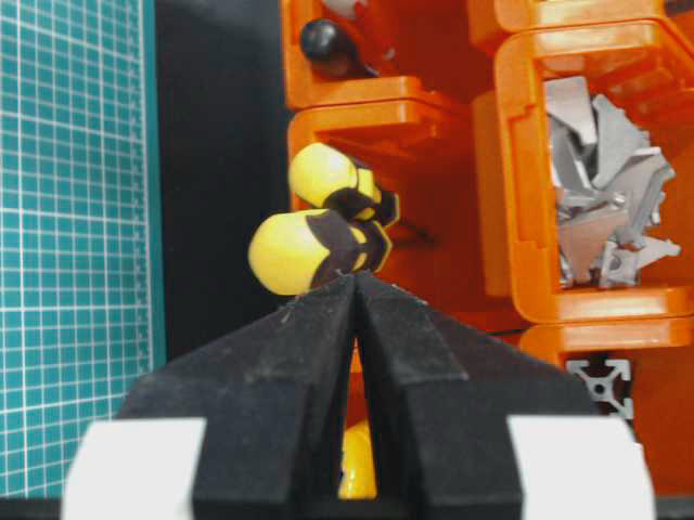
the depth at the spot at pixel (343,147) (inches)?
12.8
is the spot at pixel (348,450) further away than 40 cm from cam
No.
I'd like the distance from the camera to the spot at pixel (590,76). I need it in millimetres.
266
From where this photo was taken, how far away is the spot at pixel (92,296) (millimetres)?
373
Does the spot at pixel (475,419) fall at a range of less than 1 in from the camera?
No.
